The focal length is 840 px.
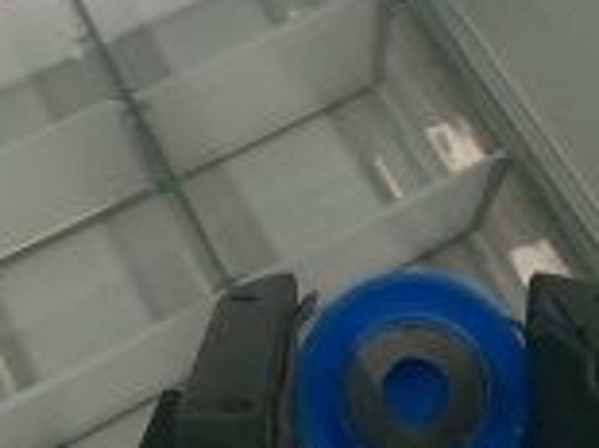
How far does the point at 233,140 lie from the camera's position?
0.710 feet

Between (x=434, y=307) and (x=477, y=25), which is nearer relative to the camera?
(x=434, y=307)

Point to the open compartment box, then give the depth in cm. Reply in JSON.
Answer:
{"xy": [1, 156], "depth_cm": 17.8}

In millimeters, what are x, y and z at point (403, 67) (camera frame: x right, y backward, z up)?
(29, -231, 42)

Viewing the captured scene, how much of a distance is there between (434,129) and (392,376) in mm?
143

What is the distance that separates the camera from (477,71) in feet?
0.735

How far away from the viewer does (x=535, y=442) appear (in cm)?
8.7

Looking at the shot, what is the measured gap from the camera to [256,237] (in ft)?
0.703

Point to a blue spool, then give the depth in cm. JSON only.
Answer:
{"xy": [411, 392], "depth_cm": 9.1}

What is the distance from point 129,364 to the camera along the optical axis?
0.170 meters

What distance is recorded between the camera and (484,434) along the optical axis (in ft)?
0.295

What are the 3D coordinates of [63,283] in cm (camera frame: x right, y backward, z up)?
(-5.8, -21.1, -1.5)

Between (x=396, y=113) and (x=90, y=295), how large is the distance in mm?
92

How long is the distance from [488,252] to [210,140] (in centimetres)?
7.5

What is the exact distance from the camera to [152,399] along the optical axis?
0.653 feet

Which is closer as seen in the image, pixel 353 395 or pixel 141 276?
pixel 353 395

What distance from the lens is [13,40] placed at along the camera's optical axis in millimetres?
219

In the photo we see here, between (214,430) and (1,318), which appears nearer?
(214,430)

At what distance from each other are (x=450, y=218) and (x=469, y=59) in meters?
0.055
